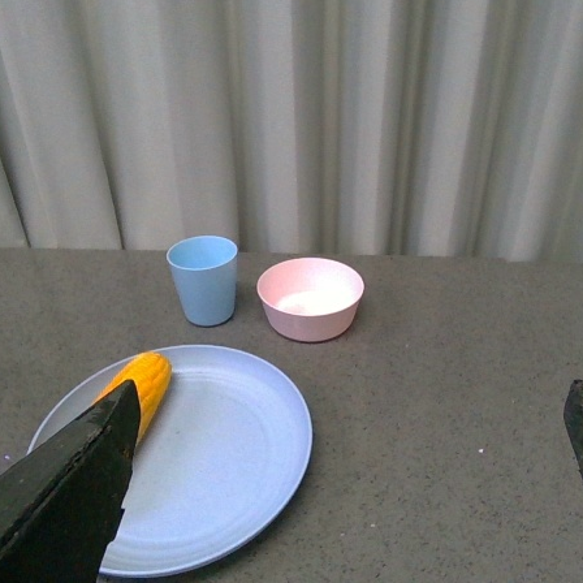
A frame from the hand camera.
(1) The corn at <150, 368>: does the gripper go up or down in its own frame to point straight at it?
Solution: Shift down.
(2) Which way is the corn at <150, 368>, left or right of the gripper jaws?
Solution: For the corn at <150, 368>, it's left.
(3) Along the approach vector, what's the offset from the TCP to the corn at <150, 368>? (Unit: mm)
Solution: Estimated 288 mm.
